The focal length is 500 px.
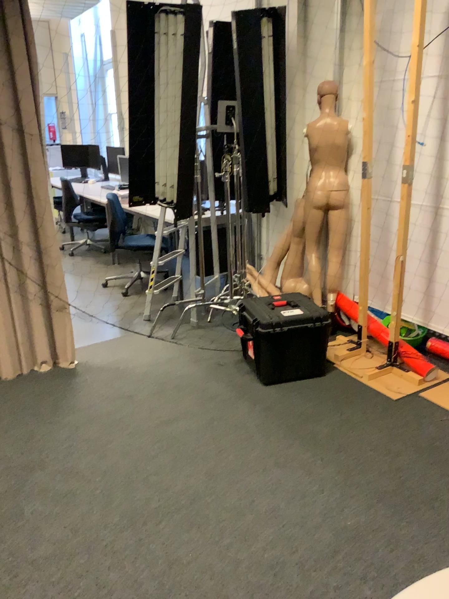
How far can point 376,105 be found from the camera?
3.27 m

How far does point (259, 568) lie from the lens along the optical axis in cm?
177

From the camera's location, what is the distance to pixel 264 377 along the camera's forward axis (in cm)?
297

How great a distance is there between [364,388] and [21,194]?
2330 millimetres

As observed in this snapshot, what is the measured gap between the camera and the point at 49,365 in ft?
10.7

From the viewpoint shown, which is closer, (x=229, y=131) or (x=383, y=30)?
(x=383, y=30)

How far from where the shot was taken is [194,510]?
203 centimetres

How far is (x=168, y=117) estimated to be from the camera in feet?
11.2

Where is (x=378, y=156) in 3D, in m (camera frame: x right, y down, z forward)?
(1.01, -0.88, 3.23)

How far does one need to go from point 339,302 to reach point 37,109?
2.31 m

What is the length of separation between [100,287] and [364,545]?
348cm

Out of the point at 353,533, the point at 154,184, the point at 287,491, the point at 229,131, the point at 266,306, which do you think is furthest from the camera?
the point at 229,131

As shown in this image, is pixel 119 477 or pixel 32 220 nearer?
pixel 119 477

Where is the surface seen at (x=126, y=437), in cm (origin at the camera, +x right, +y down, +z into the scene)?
(-49, 73, 253)

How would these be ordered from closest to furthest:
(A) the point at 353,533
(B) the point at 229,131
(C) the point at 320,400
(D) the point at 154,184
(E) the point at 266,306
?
(A) the point at 353,533, (C) the point at 320,400, (E) the point at 266,306, (D) the point at 154,184, (B) the point at 229,131

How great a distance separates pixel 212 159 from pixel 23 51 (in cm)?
162

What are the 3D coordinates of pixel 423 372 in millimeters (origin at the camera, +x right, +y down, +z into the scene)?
(1196, 474, 2977)

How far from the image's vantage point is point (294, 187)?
412 centimetres

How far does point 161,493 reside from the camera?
2.13 meters

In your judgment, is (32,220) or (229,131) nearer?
(32,220)

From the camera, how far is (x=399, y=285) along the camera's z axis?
3021mm

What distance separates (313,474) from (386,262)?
1.61 metres

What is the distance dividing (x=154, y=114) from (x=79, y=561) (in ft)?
8.93
